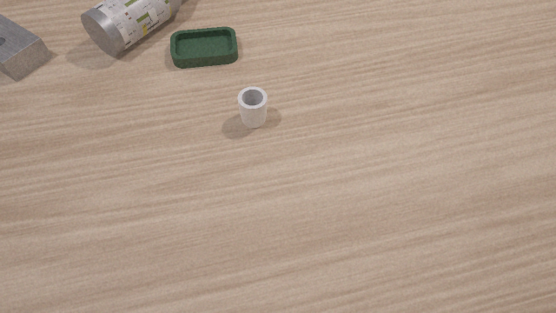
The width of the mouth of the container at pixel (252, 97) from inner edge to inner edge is 24 millimetres.
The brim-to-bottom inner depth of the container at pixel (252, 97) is 32 millimetres.
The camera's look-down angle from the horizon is 57°.
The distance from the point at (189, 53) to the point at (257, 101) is 134 millimetres.
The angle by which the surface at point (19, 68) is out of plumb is 0°.
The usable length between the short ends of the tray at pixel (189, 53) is 75 millimetres.
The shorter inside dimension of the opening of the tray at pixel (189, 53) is 44 millimetres.
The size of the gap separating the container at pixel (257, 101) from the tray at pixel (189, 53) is 83 millimetres.
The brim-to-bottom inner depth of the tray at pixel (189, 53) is 10 millimetres.
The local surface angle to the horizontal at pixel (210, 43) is 0°.
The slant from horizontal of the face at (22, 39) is 0°.
